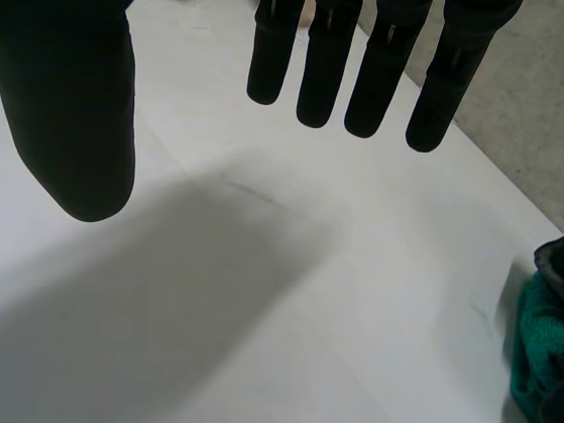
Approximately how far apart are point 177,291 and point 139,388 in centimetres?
4.5

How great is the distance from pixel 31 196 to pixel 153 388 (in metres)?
0.10

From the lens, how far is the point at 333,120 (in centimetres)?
39.1

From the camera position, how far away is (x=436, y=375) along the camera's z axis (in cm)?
25.2

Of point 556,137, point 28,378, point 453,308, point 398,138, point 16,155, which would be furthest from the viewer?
point 556,137

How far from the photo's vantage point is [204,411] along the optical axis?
0.524ft

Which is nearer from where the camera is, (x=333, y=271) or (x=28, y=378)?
(x=28, y=378)

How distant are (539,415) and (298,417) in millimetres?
169

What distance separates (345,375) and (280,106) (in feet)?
0.74

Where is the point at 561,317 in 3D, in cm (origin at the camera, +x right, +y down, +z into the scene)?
(20.6, 7.8, 29.7)

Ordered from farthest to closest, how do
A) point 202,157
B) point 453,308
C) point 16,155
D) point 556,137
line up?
point 556,137
point 453,308
point 202,157
point 16,155

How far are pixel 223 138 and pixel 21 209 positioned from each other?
0.450 ft

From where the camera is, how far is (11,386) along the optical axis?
0.13 m

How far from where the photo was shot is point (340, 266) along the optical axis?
0.26 m

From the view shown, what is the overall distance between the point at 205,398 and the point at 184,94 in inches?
7.81

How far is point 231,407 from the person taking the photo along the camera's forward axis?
0.17 m

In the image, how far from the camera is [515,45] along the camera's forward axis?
576 mm

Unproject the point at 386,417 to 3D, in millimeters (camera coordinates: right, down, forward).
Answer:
(55, 108, 211)

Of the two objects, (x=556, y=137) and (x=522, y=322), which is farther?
(x=556, y=137)

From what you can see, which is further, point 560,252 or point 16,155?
point 560,252

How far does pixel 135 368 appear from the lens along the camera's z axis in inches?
6.04

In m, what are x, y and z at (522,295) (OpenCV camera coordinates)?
(0.227, 0.079, 0.381)

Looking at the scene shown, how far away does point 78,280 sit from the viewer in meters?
0.16
